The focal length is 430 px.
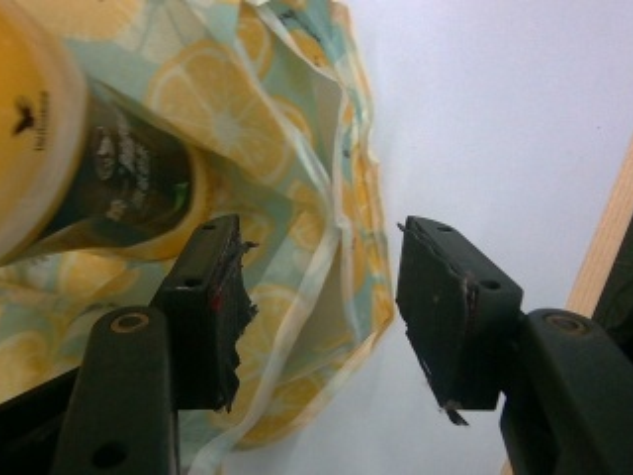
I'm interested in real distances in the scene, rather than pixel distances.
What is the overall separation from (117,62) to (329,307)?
0.11m

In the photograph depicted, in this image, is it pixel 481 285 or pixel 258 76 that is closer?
pixel 481 285

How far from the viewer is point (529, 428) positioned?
0.07 metres

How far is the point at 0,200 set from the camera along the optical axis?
0.241 ft

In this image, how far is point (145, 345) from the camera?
63 millimetres

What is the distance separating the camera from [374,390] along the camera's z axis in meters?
0.20

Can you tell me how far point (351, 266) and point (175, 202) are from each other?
2.70 inches

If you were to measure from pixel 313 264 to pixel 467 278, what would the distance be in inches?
3.08

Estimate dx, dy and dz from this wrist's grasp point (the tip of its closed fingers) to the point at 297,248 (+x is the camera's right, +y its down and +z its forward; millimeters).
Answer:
(-8, -4, 40)

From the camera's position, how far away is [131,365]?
0.06 meters

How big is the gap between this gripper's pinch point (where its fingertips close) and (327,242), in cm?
4.1

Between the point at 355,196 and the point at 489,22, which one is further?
the point at 489,22

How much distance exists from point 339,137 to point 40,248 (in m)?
0.10

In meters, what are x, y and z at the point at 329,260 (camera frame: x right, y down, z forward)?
(0.004, 0.008, 0.152)

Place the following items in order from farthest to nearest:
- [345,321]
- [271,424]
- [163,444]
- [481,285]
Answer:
1. [271,424]
2. [345,321]
3. [481,285]
4. [163,444]

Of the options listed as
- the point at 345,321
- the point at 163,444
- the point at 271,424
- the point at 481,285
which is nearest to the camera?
the point at 163,444

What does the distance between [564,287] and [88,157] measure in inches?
7.61

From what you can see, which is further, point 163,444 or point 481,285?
point 481,285

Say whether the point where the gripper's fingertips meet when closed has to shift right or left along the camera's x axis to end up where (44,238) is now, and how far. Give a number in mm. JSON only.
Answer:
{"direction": "left", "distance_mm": 61}

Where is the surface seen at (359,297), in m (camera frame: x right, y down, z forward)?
(0.015, 0.022, 0.161)

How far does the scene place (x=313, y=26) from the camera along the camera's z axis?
176 mm

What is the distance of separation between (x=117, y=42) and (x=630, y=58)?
8.21 inches

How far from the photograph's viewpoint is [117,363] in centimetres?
5.9

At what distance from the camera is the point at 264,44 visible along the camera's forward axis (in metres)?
0.16

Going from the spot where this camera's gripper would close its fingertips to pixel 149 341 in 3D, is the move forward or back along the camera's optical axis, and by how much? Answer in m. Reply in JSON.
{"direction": "back", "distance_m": 0.050}

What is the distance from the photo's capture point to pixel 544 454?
0.218 ft

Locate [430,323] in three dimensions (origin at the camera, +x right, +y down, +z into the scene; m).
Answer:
(0.023, 0.018, 0.090)
